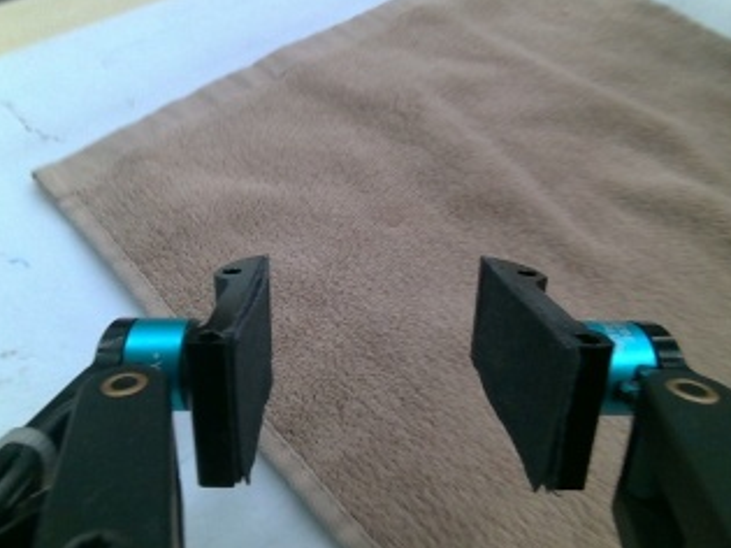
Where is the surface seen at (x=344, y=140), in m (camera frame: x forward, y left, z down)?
(0.218, 0.010, -0.058)

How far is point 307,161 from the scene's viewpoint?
0.208 metres

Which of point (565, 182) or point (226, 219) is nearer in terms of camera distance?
point (226, 219)

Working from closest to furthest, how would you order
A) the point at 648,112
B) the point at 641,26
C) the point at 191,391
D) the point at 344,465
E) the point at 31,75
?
1. the point at 191,391
2. the point at 344,465
3. the point at 31,75
4. the point at 648,112
5. the point at 641,26

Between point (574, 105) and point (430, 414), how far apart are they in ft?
0.604

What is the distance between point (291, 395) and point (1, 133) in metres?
0.162

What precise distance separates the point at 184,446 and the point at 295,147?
131 millimetres

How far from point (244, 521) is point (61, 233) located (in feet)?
0.386

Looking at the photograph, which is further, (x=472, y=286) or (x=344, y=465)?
(x=472, y=286)

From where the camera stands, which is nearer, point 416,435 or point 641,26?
point 416,435

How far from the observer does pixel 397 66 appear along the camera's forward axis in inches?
10.00

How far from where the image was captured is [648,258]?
0.684ft

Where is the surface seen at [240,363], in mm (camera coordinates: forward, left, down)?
(75, 19, 14)

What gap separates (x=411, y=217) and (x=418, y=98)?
7.4cm

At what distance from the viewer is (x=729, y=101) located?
0.936 feet

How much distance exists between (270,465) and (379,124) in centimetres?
15.3

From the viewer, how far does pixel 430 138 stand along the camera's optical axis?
228 mm

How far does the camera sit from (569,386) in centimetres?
7.4

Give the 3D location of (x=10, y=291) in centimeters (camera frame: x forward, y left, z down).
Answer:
(15.6, 11.7, 0.6)

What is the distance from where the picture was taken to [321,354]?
16.1 cm

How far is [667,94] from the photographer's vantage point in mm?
280

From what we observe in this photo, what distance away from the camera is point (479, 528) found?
14.1 centimetres

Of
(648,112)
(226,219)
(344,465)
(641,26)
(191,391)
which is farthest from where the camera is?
(641,26)
